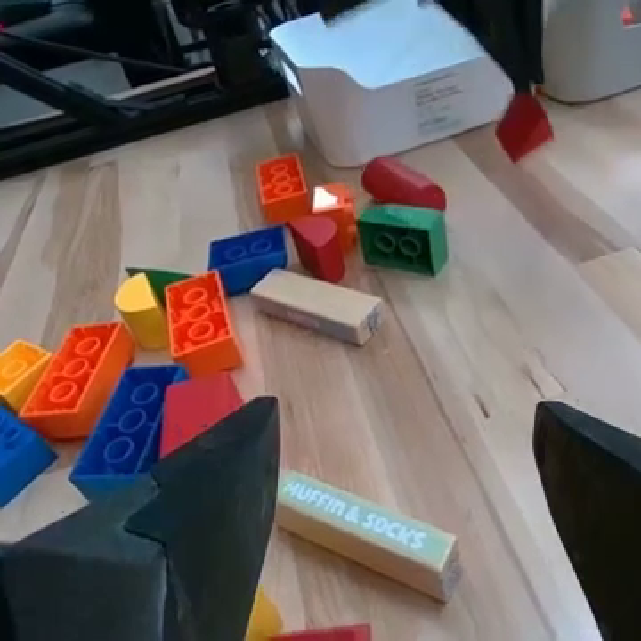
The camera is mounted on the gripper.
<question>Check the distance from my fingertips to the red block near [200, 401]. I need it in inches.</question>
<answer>6.3 in</answer>
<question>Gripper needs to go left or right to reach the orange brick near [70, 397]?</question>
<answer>left</answer>
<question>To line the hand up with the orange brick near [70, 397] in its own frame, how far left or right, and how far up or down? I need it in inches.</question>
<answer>left: 5.9 in, then down: 2.9 in</answer>
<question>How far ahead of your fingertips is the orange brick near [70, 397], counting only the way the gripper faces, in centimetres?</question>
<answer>15.1 cm</answer>
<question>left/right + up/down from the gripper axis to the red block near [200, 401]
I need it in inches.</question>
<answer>left: 3.1 in, then down: 2.5 in</answer>
